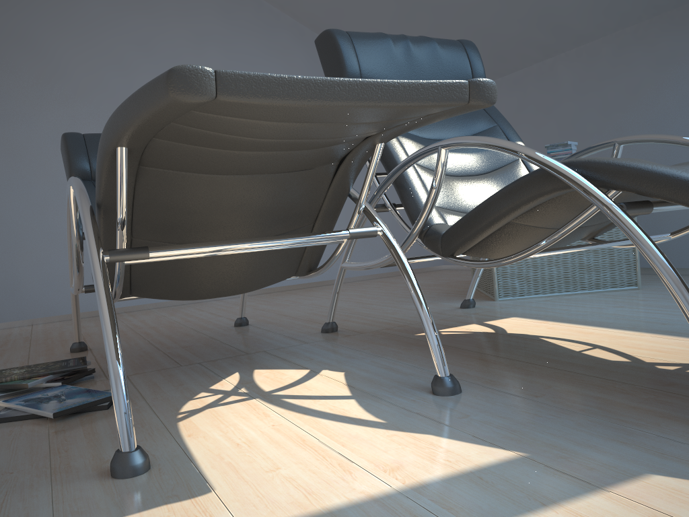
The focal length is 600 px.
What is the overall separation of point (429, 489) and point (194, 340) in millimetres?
1909

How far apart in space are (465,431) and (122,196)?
0.90 meters

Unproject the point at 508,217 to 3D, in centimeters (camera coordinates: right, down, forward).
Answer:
(45, -11, 163)

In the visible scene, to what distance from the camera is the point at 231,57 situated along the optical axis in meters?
4.60

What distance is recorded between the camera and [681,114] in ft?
11.1

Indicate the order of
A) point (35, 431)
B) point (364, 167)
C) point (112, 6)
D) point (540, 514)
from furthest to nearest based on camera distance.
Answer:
point (364, 167), point (112, 6), point (35, 431), point (540, 514)

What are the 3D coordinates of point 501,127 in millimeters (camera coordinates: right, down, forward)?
(649, -541, 2466)

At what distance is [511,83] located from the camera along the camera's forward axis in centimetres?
452

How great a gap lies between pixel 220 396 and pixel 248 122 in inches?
35.1

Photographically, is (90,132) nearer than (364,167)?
Yes

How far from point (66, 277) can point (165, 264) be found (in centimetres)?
273

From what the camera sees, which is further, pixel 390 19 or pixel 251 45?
pixel 251 45

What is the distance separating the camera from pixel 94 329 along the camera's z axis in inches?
135

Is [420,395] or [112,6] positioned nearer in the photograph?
[420,395]

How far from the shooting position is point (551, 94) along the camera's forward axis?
419 cm

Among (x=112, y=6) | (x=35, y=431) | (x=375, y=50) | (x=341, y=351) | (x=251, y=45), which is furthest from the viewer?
(x=251, y=45)

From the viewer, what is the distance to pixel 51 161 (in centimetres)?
403

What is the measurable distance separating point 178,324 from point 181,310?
0.72 metres

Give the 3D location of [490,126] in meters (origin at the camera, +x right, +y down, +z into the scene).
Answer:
(0.60, -0.55, 2.47)

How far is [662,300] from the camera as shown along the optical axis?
262 cm

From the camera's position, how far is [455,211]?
6.87ft

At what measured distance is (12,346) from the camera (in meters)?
3.05

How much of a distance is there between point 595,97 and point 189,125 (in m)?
3.45
